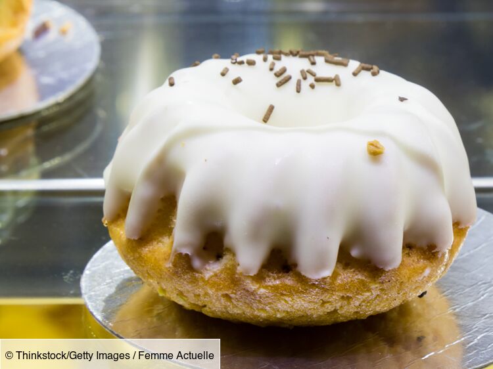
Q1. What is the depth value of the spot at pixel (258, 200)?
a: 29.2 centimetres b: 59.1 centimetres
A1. a

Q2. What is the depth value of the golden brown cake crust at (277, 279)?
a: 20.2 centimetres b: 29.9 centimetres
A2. b

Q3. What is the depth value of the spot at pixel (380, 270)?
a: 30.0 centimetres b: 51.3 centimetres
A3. a

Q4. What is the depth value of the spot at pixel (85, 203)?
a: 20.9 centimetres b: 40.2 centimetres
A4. b

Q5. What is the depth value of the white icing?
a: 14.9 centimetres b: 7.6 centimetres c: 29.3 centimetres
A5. c

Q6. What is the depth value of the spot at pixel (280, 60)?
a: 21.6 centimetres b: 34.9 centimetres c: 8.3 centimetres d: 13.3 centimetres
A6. b

